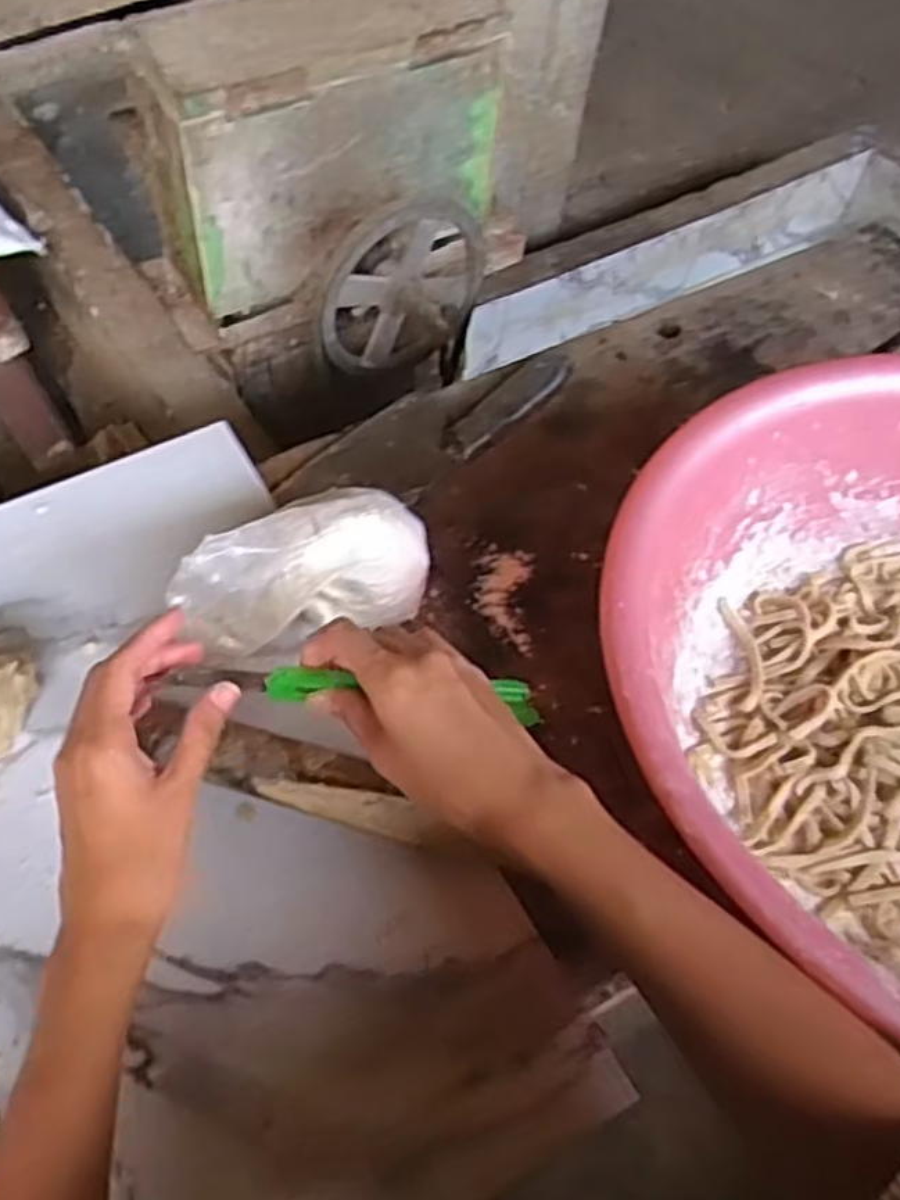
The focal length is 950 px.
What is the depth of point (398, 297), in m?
0.94
